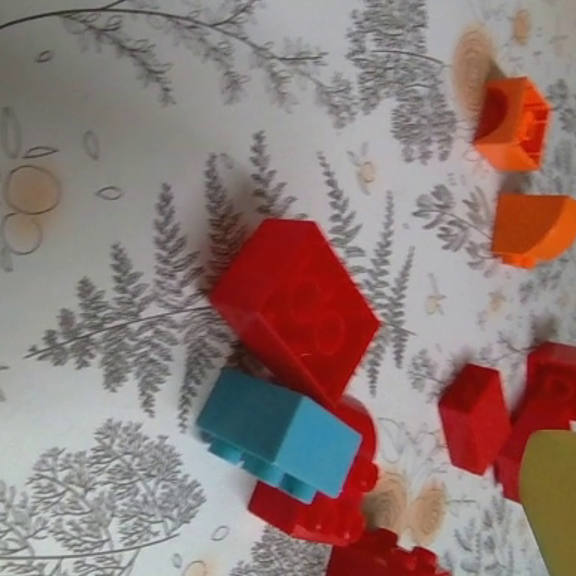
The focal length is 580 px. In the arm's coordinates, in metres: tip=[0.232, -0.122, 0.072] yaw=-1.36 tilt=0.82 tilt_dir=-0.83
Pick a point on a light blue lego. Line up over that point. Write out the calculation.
Light blue lego: pixel (276, 434)
Going straight down, the gripper lands at: (60, 383)
Gap right in the image ≈ 0.044 m
Gap up in the image ≈ -0.016 m
Image right, in the arm's axes = (cos(yaw), sin(yaw)) = (cos(-1.36), sin(-1.36)) = (0.209, -0.978)
Image up, in the arm's axes = (-sin(yaw), cos(yaw)) = (0.978, 0.209)
Move = gap right * image right + gap up * image up = 0.044 * (0.209, -0.978) + (-0.016) * (0.978, 0.209) = (-0.006, -0.046) m
New position = tip + move = (0.232, -0.122) + (-0.006, -0.046) = (0.226, -0.168) m
Length of the move = sqrt((-0.006)^2 + (-0.046)^2) = 0.046 m
Lined up before moving (within 0.02 m)? 0.046 >= 0.02, so no
